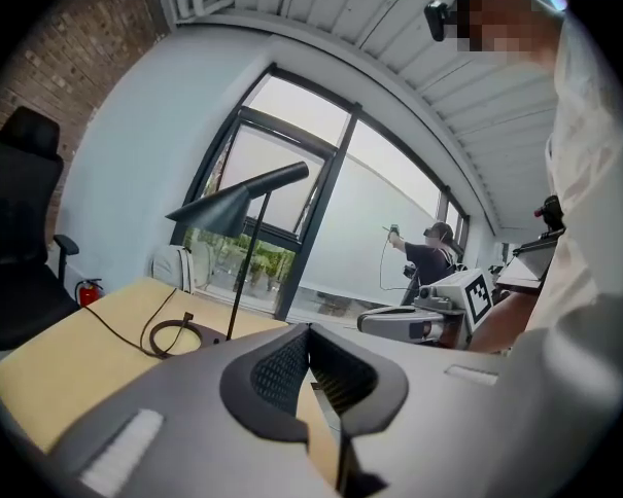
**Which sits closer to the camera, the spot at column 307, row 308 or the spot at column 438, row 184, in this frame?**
The spot at column 307, row 308

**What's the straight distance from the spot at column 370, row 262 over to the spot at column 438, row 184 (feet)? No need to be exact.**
5ft

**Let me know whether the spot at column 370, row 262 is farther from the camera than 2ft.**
Yes

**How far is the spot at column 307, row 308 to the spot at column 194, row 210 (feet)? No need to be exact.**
4ft

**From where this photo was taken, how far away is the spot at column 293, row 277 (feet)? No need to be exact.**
4ft

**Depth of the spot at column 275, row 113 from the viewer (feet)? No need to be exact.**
4ft

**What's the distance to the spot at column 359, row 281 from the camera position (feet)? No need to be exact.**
5ft

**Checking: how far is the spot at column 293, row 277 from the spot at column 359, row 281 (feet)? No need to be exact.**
2ft

